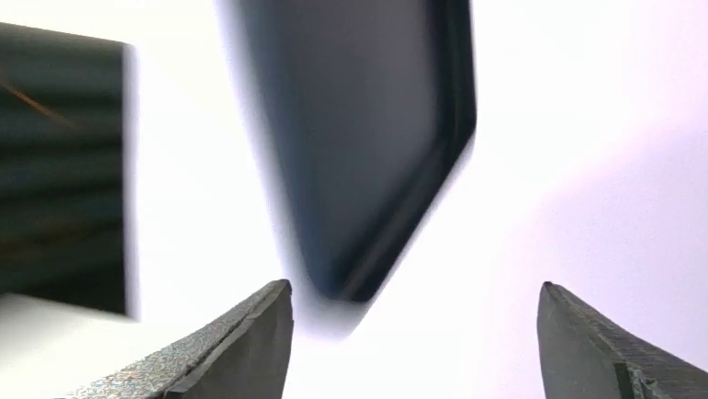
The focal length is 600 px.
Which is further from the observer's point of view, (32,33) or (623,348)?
(32,33)

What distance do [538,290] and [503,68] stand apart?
257 mm

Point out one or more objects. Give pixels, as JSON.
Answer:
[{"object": "lid", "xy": [373, 97]}]

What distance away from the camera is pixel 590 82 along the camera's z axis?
62.8 cm

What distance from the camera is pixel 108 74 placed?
256.6 centimetres

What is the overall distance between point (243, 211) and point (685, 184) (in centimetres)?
55.0

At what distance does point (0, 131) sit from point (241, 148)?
1739 millimetres

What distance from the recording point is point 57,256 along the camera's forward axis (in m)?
2.425

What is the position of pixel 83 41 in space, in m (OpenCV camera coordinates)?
(-1.036, -0.605, 2.444)

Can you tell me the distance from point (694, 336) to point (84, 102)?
2403mm

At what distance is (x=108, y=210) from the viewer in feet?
8.607

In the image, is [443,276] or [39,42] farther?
[39,42]

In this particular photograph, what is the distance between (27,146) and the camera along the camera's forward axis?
2276 mm

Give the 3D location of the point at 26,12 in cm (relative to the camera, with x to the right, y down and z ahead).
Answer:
(-113.4, -64.8, 223.0)

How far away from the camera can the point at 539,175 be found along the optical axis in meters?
0.657

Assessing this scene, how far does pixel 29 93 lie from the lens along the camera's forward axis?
2.274 meters

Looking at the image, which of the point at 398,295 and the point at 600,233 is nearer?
the point at 600,233

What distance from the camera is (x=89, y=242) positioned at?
2.551m
